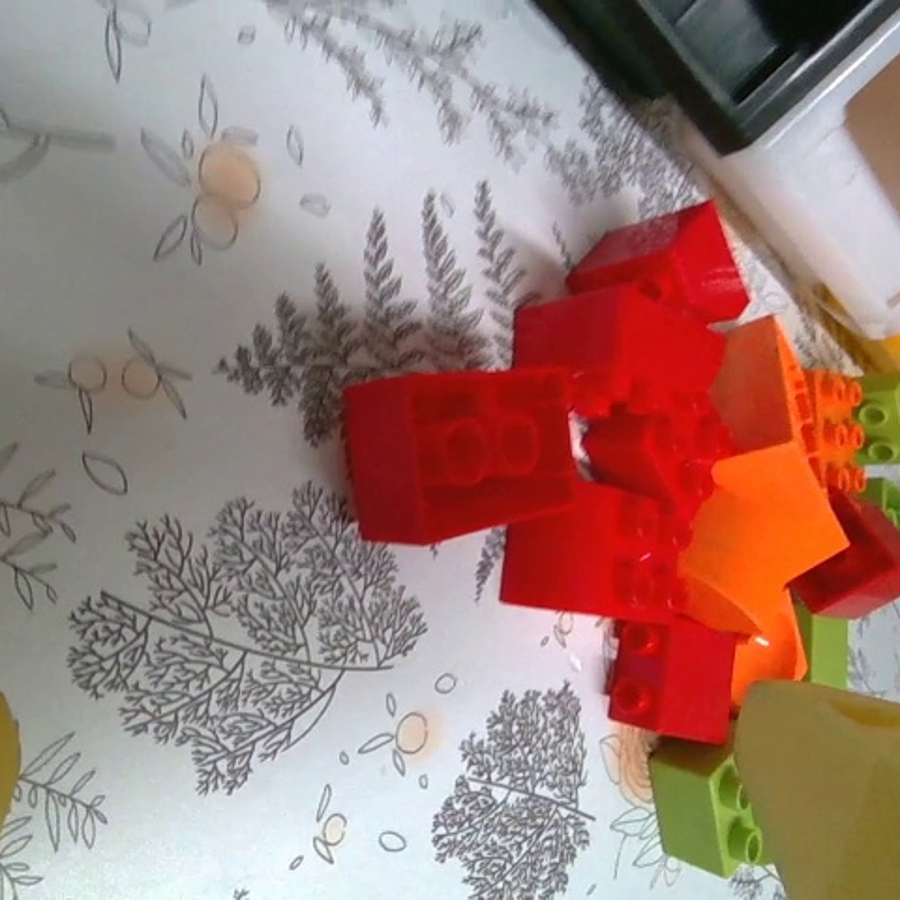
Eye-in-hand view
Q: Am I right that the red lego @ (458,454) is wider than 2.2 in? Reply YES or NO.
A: NO.
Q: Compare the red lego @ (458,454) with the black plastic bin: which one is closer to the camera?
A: The red lego.
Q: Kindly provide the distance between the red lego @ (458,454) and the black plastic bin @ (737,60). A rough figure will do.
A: 6 in.
